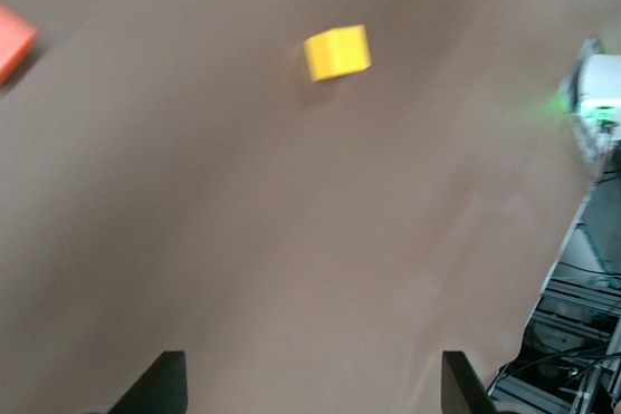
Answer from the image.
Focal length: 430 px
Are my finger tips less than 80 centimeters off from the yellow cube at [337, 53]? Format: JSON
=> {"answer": true}
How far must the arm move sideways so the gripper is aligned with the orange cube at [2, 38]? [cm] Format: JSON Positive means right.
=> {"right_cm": -24.7}
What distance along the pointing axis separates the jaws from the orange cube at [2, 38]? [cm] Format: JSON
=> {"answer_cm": 17.5}
